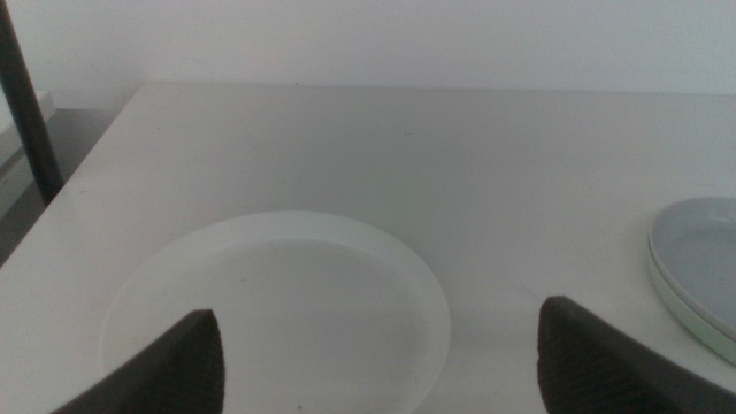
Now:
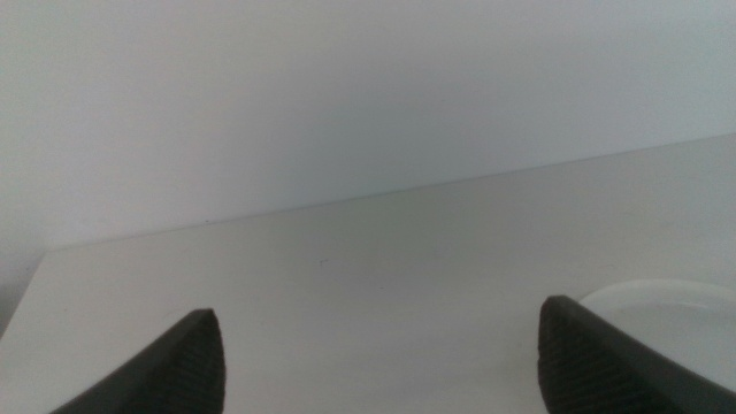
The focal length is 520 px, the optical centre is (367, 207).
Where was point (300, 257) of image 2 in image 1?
[388, 134]
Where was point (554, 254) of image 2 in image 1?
[657, 173]
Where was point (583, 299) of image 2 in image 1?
[685, 213]
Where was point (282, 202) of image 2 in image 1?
[374, 88]
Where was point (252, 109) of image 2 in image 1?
out of view
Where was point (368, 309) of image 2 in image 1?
[452, 186]
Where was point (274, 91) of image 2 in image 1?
out of view
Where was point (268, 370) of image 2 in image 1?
[348, 216]
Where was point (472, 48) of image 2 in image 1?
out of view
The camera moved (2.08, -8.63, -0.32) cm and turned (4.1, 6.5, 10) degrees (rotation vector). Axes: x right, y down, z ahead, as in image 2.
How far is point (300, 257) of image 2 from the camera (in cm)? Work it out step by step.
Match in image 1: (388, 134)
Lens distortion: small
With the camera's turn undone = (388, 134) rotated by (-4.1, -6.5, -10) degrees = (320, 174)
Parallax in y = 174 − 257 = -83 px
Pixels from centre = 174 − 207 = -33 px
Depth = (focal length × move down − pixels from centre × move ahead) / parallax = (520 × (-8.63) − (-33) × (-0.32)) / (-83) = (-4487.6 − 10.56) / (-83) = -4498.16 / (-83) = 54.2 cm
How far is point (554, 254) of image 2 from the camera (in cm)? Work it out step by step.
Match in image 1: (657, 173)
Lens distortion: small
With the camera's turn undone = (657, 173) rotated by (-4.1, -6.5, -10) degrees = (577, 169)
Parallax in y = 169 − 254 = -85 px
Pixels from centre = 169 − 207 = -38 px
Depth = (focal length × move down − pixels from centre × move ahead) / parallax = (520 × (-8.63) − (-38) × (-0.32)) / (-85) = (-4487.6 − 12.16) / (-85) = -4499.76 / (-85) = 52.9 cm
